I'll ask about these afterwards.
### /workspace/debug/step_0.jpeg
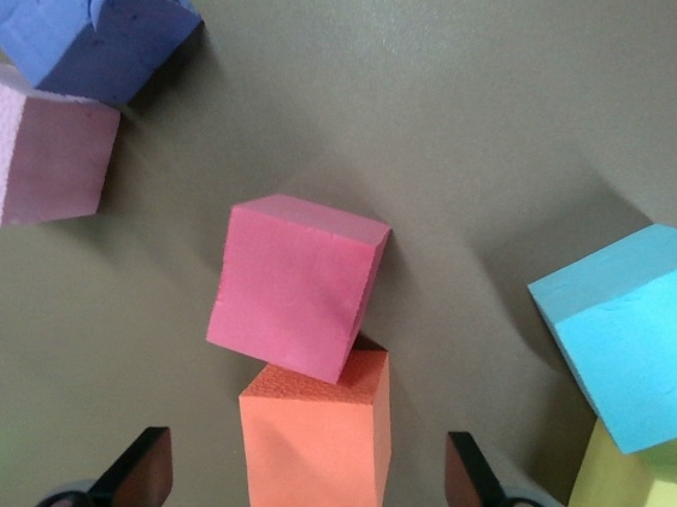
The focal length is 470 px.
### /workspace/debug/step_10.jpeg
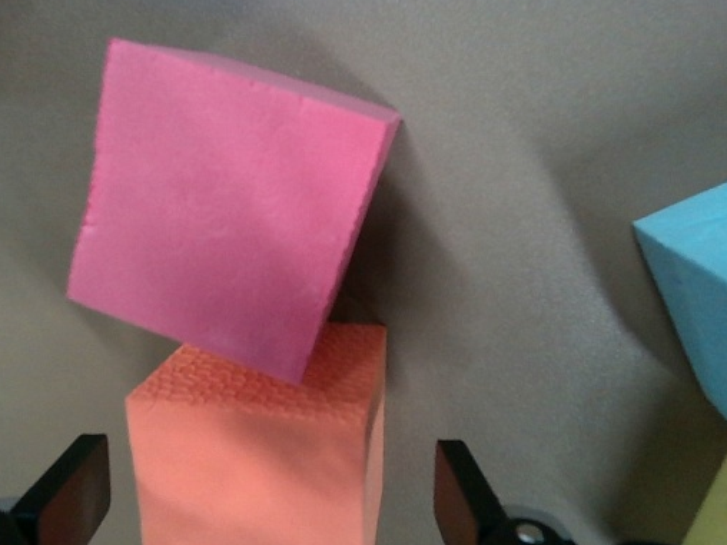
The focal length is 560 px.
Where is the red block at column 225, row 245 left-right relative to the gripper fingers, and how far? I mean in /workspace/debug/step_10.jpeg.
Left by 7 mm
